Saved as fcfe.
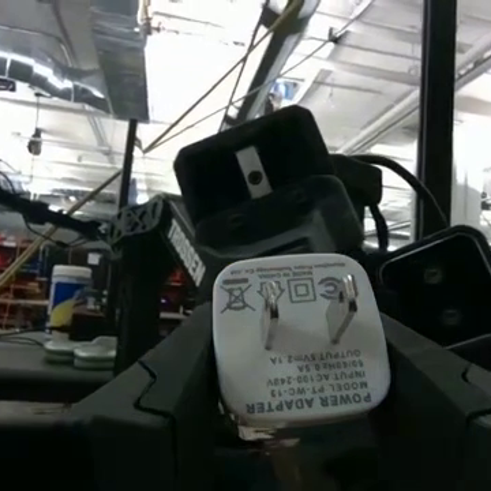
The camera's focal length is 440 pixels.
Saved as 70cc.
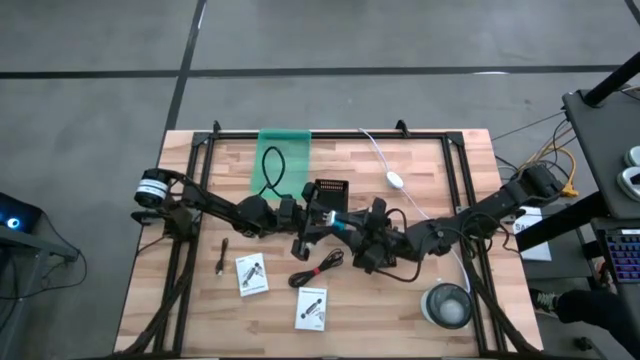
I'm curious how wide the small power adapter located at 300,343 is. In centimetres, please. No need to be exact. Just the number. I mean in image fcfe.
3

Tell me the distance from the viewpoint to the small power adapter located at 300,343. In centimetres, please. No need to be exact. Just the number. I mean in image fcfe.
9

